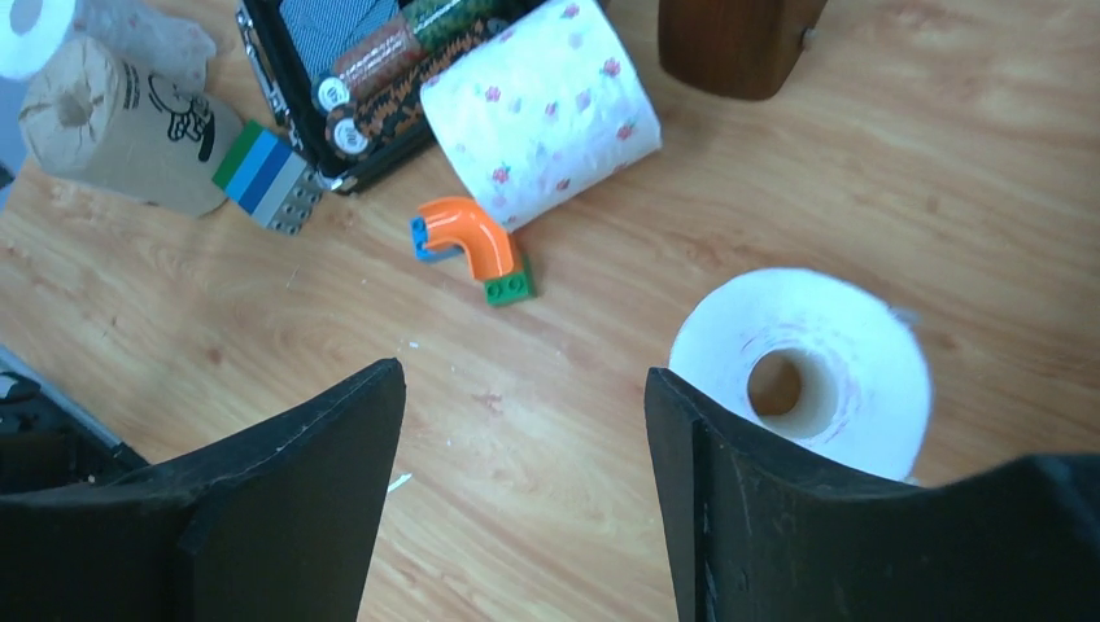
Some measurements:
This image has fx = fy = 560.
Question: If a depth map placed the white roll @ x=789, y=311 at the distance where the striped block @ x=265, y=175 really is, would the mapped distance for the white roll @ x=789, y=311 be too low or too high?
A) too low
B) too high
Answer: B

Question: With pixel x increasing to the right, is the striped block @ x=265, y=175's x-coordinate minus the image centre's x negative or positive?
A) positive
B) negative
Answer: B

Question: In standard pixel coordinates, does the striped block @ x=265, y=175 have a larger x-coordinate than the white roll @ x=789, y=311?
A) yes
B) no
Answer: B

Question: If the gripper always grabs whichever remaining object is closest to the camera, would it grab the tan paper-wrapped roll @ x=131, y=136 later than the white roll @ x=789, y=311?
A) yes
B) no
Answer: A

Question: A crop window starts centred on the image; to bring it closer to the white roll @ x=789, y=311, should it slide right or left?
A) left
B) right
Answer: B

